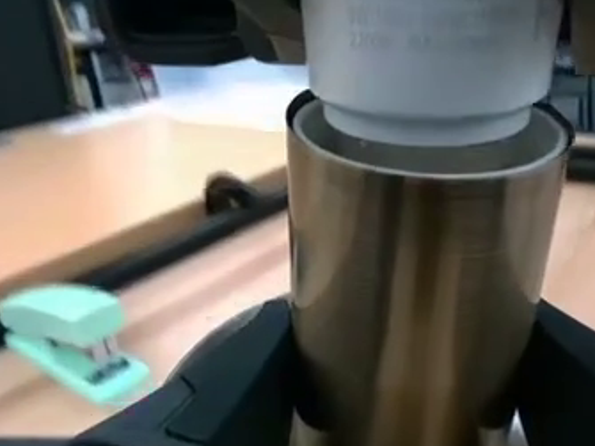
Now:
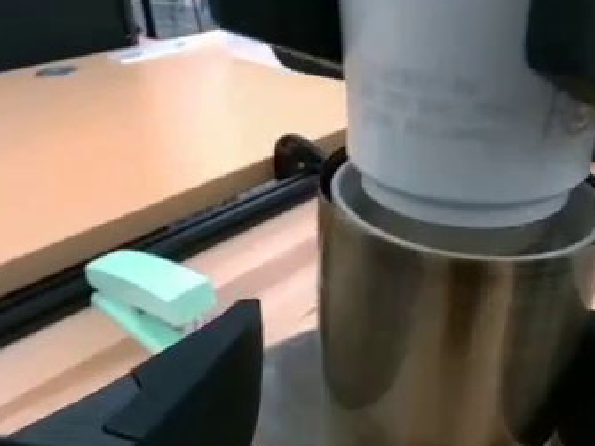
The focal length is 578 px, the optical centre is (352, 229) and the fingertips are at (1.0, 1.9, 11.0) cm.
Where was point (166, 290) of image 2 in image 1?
[74, 313]
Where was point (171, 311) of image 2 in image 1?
[79, 333]
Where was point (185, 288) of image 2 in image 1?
[92, 309]
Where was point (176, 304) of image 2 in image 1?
[82, 325]
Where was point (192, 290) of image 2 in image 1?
[99, 311]
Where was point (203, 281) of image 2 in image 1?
[112, 303]
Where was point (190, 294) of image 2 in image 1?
[98, 314]
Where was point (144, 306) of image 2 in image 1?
[58, 335]
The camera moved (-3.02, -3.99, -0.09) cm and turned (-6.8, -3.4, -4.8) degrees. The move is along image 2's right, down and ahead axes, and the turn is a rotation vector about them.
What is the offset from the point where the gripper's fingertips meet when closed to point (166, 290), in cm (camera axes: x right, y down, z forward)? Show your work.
Match in image 1: (74, 313)
Lens distortion: small
With the camera's turn undone = (74, 313) rotated by (6.8, 3.4, 4.8) degrees = (114, 221)
Disparity in y = 221 - 290 = -69 px
Pixels from centre = 221 - 229 = -8 px
Depth = (focal length * move down - pixels from centre * move ahead) / disparity = (578 * (-3.99) - (-8) * (-0.09)) / (-69) = (-2306.22 - 0.72) / (-69) = -2306.94 / (-69) = 33.4 cm
Right of the camera = (x - centre x) * depth / focal length = (166 - 352) * 33.4 / 578 = -10.7 cm
Down from the camera = (y - centre y) * depth / focal length = (290 - 229) * 33.4 / 578 = 3.5 cm
From the fingertips = (right, down, depth) - fingertips = (-10.7, 3.5, 33.4) - (1.0, 1.9, 11.0) = (-11.7, 1.6, 22.4) cm
Between the fingers? no
